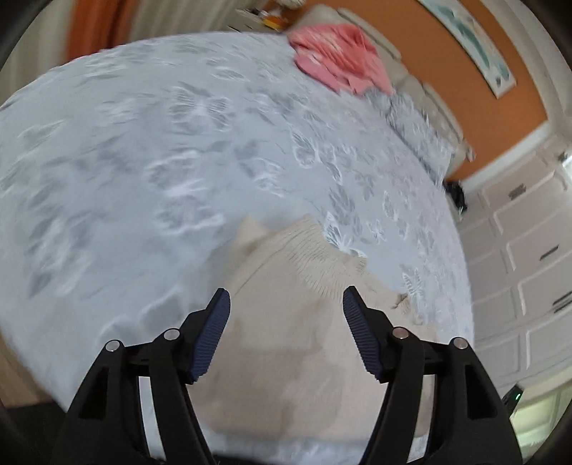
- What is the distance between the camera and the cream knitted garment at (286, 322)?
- 22.4 cm.
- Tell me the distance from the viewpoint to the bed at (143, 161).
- 21.6 cm.
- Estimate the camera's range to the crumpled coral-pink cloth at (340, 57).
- 92.4 cm.
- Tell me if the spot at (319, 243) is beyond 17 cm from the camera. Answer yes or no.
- Yes.
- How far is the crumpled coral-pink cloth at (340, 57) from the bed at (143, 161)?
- 124.1 cm.
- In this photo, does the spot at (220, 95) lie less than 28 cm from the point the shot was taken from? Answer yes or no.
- No.
